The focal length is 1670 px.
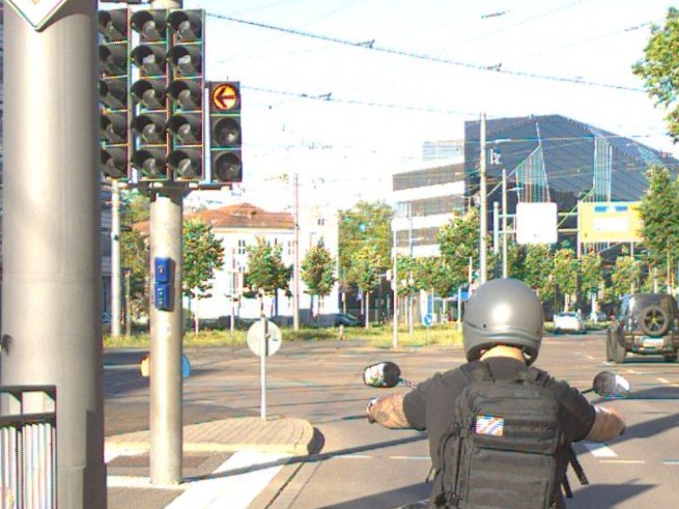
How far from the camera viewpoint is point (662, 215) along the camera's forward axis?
243ft

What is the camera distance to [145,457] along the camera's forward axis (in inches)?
652

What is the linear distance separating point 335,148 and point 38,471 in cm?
3631

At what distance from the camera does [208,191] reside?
46.7 feet

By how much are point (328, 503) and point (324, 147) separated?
3169 centimetres

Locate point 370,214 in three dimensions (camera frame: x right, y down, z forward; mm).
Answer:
(1387, -1706, 74797)

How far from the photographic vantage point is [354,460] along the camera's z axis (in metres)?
16.4

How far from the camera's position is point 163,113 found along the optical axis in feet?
46.1

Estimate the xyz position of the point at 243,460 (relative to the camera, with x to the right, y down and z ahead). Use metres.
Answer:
(-0.93, 1.91, 16.30)

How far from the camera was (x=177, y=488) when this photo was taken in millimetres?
13652

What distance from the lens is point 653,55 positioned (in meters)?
64.9

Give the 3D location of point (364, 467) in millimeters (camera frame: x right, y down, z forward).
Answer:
(241, 1920, 15865)

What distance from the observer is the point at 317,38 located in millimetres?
26181

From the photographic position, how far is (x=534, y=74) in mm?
33395
